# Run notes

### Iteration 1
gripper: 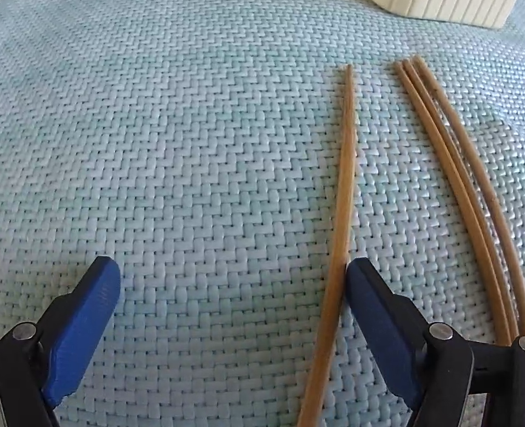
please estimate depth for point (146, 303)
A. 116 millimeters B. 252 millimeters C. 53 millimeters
A.
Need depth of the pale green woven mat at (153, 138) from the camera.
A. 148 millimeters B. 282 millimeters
A.
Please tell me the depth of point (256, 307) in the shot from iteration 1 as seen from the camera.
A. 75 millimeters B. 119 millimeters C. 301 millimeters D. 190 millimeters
B.
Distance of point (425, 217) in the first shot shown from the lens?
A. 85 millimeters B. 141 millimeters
B.

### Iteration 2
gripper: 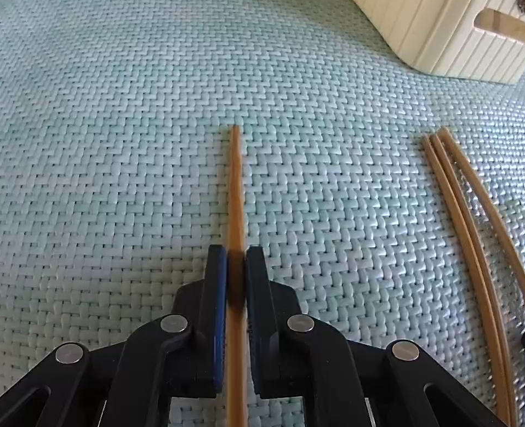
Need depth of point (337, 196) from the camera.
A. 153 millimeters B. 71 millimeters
A.
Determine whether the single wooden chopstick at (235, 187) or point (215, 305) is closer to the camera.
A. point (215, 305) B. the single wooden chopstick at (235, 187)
A.
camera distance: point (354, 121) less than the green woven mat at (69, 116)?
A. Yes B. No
B.

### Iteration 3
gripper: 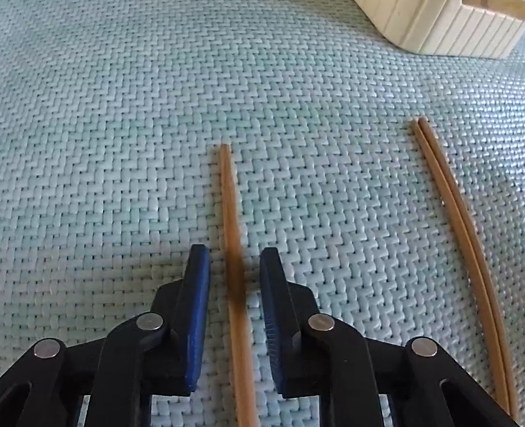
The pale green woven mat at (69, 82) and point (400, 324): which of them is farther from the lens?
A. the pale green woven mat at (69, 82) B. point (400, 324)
A.
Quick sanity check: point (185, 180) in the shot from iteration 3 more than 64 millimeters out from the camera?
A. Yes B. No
A.

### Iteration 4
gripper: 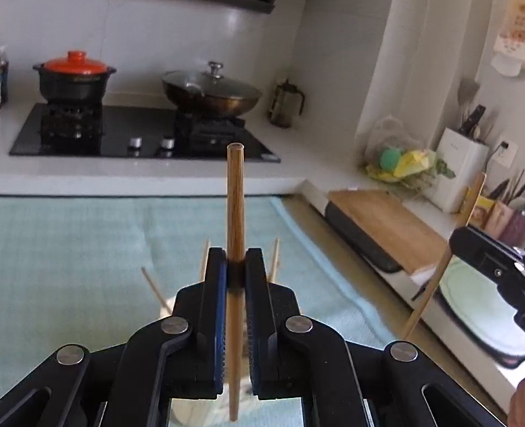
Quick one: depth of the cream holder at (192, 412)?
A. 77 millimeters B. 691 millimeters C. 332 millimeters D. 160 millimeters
C.
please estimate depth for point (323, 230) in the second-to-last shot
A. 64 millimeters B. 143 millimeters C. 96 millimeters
B.
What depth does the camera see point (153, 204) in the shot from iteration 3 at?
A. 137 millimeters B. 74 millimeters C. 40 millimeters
A.

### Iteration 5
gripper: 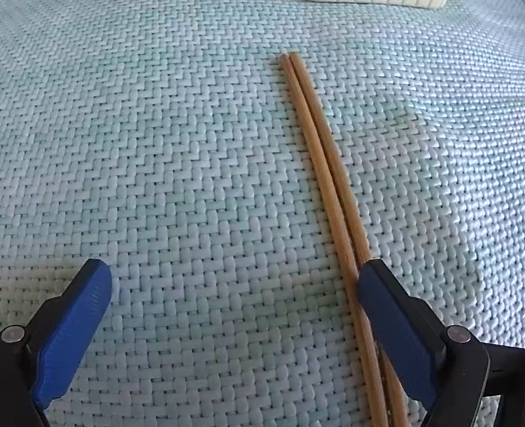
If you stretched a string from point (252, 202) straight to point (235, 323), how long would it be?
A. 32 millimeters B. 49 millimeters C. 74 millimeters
B.
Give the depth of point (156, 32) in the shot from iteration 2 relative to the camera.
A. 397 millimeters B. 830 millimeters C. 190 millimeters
C.
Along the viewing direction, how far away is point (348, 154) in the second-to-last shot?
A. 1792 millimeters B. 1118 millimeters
B.
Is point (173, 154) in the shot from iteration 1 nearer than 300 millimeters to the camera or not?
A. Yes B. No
A.
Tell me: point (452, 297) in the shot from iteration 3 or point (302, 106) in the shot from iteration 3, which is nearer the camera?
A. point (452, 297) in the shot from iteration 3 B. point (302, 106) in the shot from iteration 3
A.
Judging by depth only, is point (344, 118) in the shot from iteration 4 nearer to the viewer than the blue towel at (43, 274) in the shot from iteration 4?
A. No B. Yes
A.
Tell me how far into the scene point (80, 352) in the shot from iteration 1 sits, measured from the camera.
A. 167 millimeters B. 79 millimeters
B.
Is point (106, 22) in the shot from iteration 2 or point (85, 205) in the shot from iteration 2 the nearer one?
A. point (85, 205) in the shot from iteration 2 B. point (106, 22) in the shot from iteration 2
A.
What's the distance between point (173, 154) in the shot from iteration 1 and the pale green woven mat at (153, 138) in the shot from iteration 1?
14 millimeters.
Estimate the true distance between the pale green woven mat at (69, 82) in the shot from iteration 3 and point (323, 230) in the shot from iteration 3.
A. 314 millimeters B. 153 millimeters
B.
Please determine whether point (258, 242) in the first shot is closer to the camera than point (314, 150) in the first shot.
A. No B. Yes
B.
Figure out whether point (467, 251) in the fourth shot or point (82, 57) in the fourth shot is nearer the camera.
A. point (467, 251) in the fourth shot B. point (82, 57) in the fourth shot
A.
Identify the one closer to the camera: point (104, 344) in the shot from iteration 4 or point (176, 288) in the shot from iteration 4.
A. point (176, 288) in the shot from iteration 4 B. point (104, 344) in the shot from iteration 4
B.
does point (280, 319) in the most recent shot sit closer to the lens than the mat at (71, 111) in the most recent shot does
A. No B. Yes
B.
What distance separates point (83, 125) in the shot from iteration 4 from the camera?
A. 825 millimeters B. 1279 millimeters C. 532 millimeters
A.
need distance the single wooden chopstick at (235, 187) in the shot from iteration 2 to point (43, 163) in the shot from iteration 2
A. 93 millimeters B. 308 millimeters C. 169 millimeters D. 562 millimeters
A.
